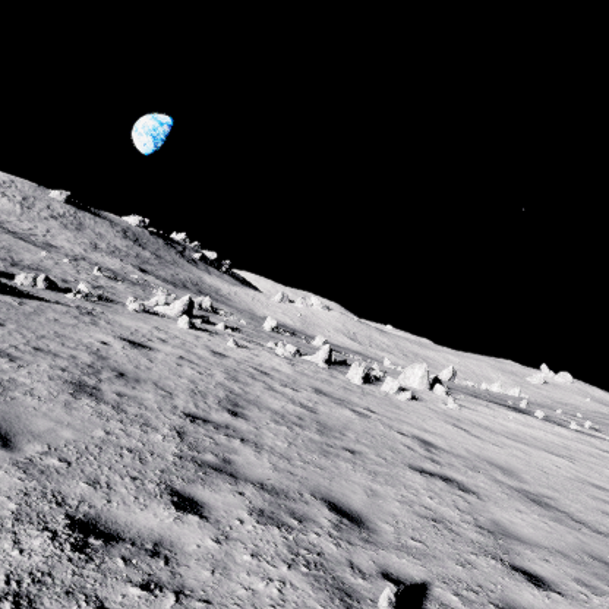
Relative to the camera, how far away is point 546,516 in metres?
7.41

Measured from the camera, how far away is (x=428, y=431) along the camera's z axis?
1191 cm

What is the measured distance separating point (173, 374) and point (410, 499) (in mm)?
6603

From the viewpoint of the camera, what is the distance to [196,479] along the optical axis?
570cm

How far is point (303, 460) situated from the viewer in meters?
7.39

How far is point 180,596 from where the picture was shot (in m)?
3.51

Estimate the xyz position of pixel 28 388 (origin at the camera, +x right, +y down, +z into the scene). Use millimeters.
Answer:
(-4057, 1324, 7555)

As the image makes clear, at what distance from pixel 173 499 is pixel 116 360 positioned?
6759 mm

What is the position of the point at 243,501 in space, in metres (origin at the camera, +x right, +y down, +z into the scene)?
(-0.67, 2.31, 5.39)

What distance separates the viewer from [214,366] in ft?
45.0

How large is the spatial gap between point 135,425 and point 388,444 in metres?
5.11

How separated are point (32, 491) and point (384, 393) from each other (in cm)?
1330

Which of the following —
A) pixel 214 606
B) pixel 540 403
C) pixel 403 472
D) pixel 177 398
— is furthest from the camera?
pixel 540 403

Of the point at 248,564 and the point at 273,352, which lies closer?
the point at 248,564

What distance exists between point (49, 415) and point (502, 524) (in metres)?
6.63

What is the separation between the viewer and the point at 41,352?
10103 millimetres

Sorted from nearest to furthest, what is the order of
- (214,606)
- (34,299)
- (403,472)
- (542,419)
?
(214,606) → (403,472) → (34,299) → (542,419)

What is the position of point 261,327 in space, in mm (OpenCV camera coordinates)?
(-3611, 2335, 43189)

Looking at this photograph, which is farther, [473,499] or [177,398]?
[177,398]

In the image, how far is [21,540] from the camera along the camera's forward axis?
3798mm

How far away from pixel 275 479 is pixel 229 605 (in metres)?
2.79

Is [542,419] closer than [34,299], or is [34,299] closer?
[34,299]

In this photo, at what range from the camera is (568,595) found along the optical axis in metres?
4.84
